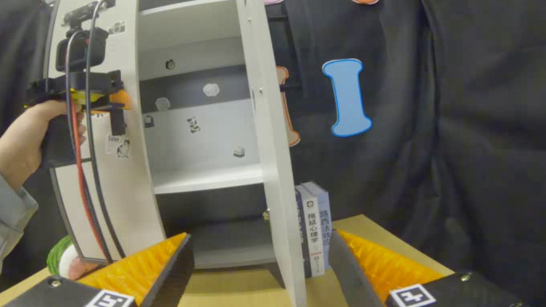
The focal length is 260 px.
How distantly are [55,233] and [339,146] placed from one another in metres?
1.22

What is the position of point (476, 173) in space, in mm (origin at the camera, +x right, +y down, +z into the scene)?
(804, 115, 787)

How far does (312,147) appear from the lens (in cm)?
89.6

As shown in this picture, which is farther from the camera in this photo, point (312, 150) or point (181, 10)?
point (312, 150)

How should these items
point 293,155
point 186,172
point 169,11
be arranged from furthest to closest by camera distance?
point 293,155 > point 186,172 > point 169,11

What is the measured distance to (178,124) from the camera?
0.78 metres

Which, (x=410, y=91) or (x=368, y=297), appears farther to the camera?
(x=410, y=91)

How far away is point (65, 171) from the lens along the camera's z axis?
1.374 ft

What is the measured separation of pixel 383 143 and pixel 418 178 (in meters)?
0.27

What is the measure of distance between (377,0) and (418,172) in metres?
0.83

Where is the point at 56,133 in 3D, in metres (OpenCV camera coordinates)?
(-0.279, -0.021, 0.247)

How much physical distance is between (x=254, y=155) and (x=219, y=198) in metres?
0.20

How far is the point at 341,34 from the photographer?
2.694ft

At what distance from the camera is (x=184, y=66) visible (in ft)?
2.47

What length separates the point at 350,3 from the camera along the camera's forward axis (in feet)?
2.64

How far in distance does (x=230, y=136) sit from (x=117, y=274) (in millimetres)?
724

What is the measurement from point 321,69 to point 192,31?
45.5 centimetres

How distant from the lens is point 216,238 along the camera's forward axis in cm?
70.2

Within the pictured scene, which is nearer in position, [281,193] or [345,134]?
[281,193]

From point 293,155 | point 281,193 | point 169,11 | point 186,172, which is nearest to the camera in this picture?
point 281,193

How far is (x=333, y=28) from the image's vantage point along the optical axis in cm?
81.4

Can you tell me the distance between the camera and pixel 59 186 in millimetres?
416

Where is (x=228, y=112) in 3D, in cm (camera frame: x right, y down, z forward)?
(-14.1, -14.6, 79.4)
